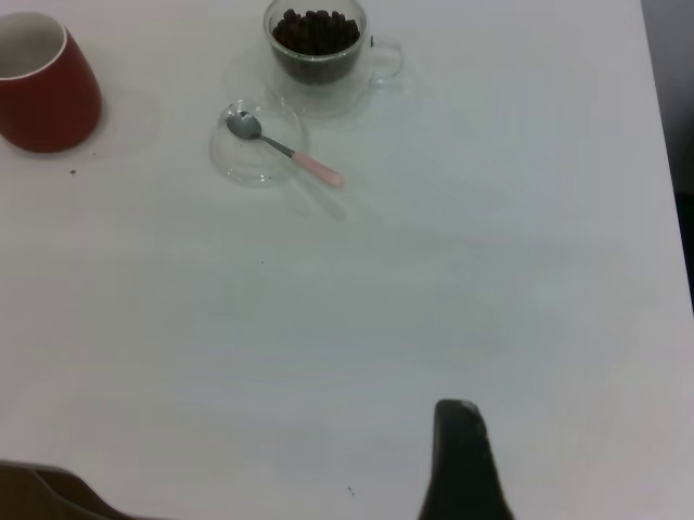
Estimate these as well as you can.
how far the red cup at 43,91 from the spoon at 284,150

About 19.2 cm.

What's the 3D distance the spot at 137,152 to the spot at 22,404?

About 22.1 cm.

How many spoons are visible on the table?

One

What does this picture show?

A white tabletop holds a glass cup of dark beans, a small clear saucer with a pink-handled spoon on it, and a dark red cup, with a dark gripper finger and a brown object at the bottom edge.

